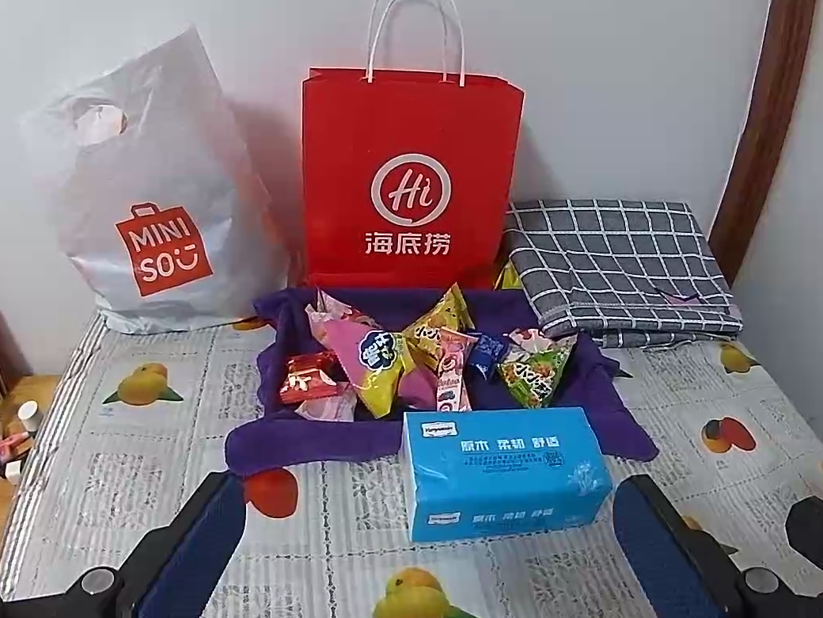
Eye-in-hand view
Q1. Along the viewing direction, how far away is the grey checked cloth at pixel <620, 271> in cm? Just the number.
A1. 61.0

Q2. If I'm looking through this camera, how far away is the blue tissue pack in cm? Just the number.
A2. 34.0

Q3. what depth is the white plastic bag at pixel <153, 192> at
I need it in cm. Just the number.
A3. 39.7

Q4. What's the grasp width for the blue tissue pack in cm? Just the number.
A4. 9.9

